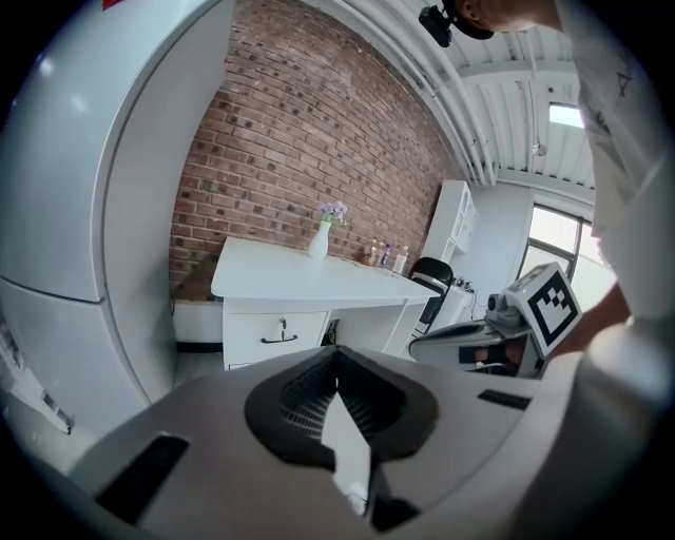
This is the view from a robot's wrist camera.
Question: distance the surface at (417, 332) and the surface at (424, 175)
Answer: roughly 165.9 cm

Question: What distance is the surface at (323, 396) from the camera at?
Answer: roughly 8.4 cm

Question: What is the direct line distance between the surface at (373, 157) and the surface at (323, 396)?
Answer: roughly 132.7 cm

